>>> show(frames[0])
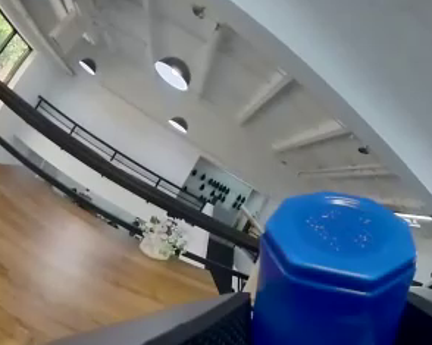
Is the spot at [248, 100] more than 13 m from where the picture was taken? No
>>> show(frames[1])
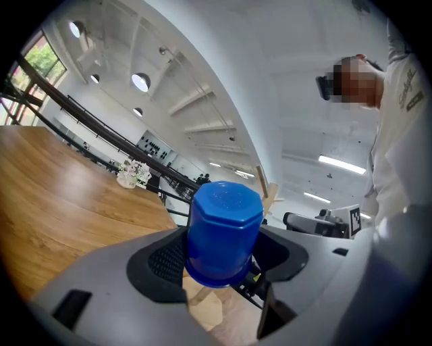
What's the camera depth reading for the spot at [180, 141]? 6.63 m, roughly.
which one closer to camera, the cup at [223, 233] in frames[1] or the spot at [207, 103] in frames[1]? The cup at [223, 233] in frames[1].
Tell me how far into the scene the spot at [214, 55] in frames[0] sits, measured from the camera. Somewhere near 4.44 m.
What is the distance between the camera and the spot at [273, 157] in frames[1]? Around 2.77 m.
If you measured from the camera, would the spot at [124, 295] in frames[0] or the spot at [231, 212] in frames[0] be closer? the spot at [124, 295] in frames[0]
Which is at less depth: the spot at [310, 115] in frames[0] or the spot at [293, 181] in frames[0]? It's the spot at [310, 115] in frames[0].
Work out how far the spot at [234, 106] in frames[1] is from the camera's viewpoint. It's 1.26 m away.
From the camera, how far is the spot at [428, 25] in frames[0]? The depth is 1.37 m.
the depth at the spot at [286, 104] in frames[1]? 1.95 m, roughly.
